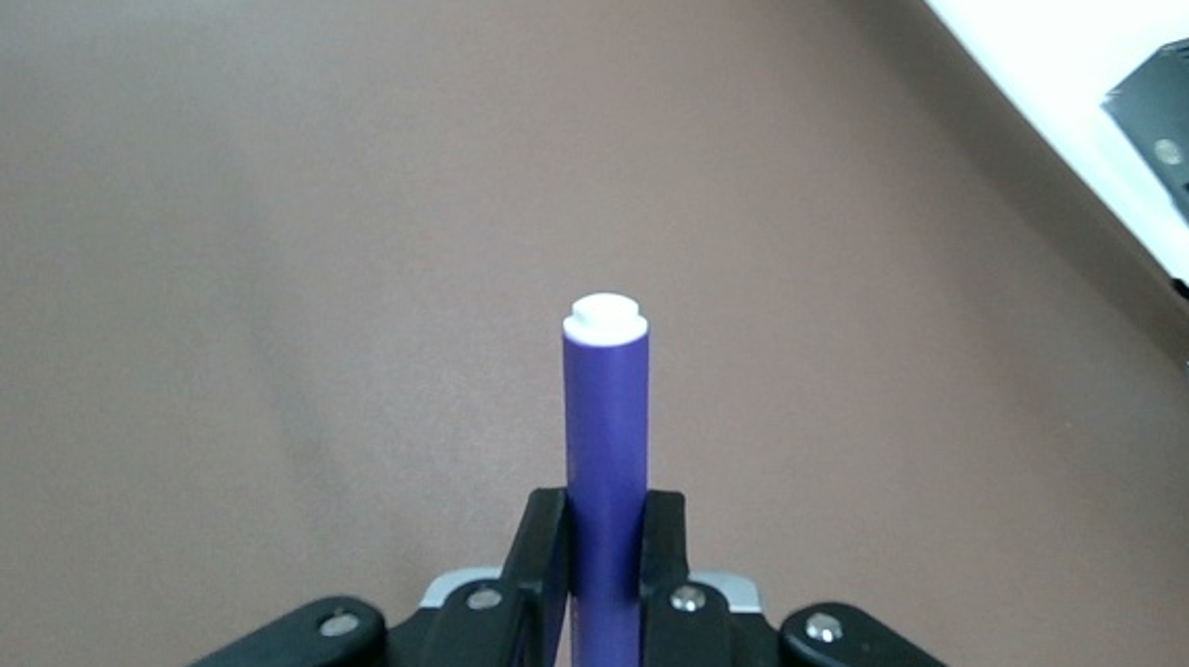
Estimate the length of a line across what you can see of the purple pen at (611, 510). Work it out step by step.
True span ≈ 1.3 cm
Endpoints: (572, 510), (643, 510)
Span in the image = 643 − 572 = 71 px
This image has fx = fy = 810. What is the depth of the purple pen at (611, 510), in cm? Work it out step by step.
Depth = focal length × true span ÷ span in the image = 810 × 1.3 ÷ 71 = 14.8 cm
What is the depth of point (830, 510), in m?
0.343
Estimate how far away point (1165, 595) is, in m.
0.359
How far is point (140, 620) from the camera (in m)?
0.272
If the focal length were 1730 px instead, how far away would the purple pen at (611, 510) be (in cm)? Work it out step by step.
Depth = focal length × true span ÷ span in the image = 1730 × 1.3 ÷ 71 = 31.7 cm
